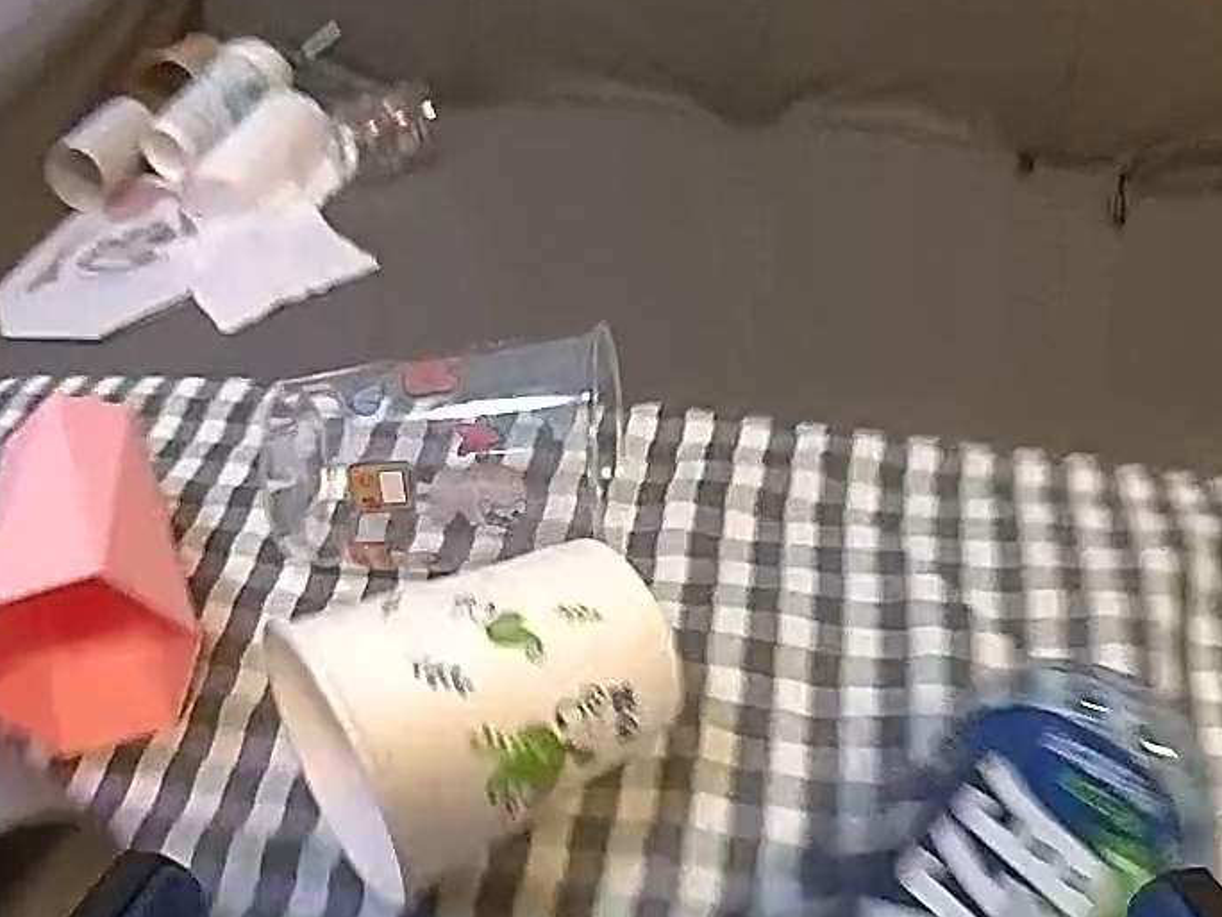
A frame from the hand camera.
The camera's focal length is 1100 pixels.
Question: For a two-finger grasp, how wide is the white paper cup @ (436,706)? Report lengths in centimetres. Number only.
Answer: 5.7

